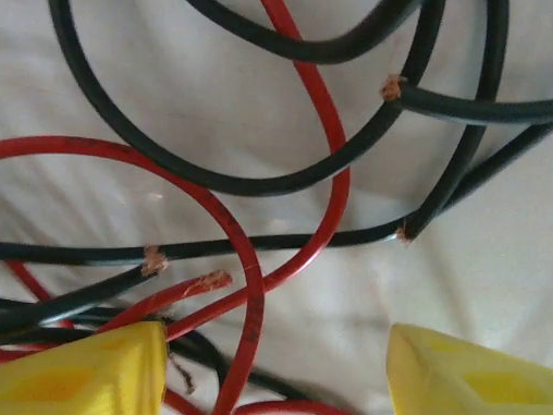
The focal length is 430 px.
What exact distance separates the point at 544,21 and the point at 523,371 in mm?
57

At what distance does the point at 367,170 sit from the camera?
8.4 centimetres

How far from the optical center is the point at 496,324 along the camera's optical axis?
97 mm

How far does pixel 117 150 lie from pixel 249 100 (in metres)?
0.028

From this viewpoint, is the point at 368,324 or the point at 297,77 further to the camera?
the point at 368,324

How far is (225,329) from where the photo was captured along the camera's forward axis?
10.9 centimetres

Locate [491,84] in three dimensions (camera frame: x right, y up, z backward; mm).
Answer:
(36, 20, -70)

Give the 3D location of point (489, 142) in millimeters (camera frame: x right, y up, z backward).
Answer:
(39, 12, -78)

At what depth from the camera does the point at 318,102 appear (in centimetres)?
7.6

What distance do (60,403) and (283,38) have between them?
65 mm

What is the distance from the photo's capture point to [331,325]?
104 millimetres

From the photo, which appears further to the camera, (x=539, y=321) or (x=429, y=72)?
(x=539, y=321)

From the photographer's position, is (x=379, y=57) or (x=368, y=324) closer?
(x=379, y=57)

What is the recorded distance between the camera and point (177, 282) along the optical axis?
4.02 inches

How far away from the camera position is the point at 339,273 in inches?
3.80

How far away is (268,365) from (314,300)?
26mm

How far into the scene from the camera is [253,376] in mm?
116

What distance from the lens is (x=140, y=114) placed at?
8.5cm

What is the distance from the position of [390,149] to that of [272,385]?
71 mm

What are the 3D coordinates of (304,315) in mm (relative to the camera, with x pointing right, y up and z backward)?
(7, -26, -104)

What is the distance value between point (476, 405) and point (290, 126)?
5.5cm
